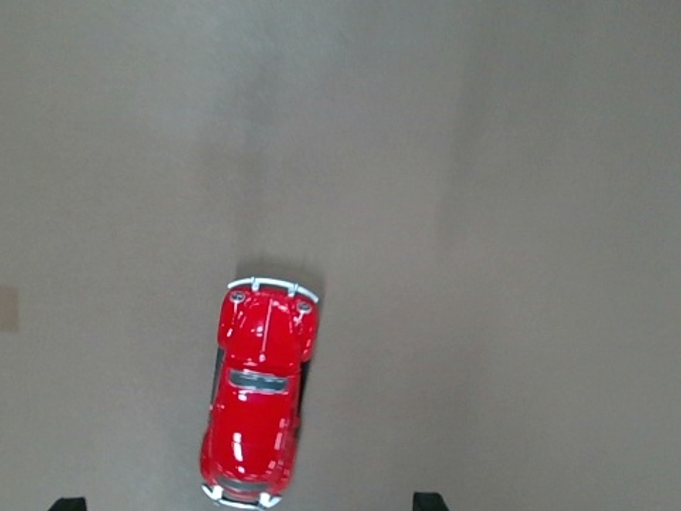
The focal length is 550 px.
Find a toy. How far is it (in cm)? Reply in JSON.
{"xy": [258, 392], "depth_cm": 24.5}
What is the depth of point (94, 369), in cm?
27.7
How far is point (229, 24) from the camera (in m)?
0.249
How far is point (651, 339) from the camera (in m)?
0.272
